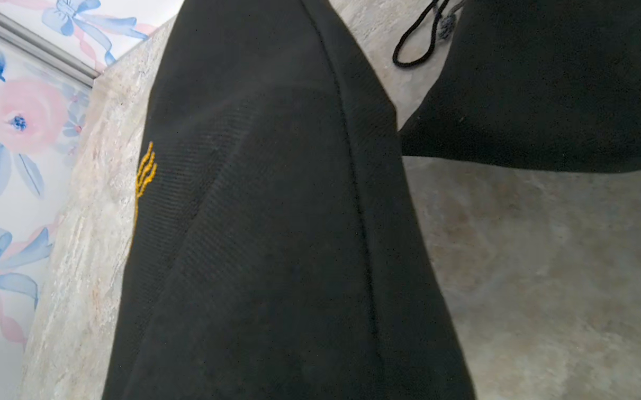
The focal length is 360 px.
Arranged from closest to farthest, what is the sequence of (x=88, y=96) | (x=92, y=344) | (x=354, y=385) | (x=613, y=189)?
(x=354, y=385) → (x=613, y=189) → (x=92, y=344) → (x=88, y=96)

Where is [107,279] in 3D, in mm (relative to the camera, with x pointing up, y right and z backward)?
(-101, -289, -453)

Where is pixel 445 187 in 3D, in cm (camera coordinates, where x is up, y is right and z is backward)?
(0.8, 8.4, -25.3)

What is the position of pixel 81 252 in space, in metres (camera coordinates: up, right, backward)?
(-0.076, -0.372, -0.518)

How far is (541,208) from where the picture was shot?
0.221 m

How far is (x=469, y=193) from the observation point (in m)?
0.244

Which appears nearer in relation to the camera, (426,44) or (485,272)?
(485,272)

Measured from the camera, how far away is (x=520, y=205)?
226 millimetres

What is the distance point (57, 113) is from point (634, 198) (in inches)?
33.28

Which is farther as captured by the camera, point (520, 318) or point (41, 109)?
point (41, 109)

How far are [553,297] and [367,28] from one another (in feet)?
0.819

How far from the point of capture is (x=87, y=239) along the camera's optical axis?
20.38 inches

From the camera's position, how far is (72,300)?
0.489 m

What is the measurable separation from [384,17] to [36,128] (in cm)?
67.2

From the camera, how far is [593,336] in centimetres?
19.1

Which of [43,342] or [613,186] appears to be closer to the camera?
[613,186]

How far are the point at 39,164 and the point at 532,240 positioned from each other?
77.9 centimetres

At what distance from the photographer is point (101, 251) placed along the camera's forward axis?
0.483 meters

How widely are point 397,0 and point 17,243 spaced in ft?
2.301

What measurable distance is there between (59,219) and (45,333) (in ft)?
0.731

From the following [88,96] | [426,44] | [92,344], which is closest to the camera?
[426,44]

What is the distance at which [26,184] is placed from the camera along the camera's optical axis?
0.608 m

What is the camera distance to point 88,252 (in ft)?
1.647
